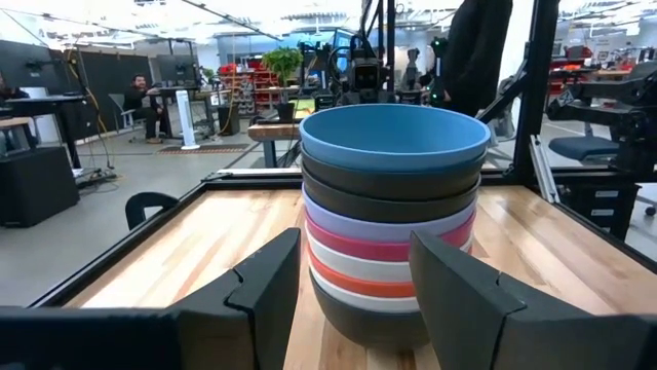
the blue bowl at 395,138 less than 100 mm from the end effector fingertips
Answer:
No.
